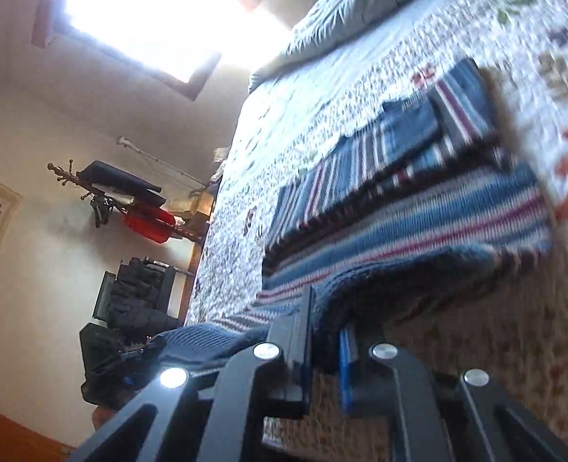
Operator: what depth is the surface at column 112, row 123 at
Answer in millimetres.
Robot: The surface at column 112, row 123 sits about 2459 mm away.
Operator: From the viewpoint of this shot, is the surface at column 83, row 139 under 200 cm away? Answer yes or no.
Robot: no
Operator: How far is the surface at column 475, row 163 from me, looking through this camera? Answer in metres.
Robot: It's 0.269 m away.
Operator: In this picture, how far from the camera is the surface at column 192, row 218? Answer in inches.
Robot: Approximately 103.0 in.
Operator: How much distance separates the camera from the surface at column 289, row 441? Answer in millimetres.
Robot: The surface at column 289, row 441 sits about 376 mm away.
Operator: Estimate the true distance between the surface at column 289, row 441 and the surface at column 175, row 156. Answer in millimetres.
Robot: Just about 2866 mm.
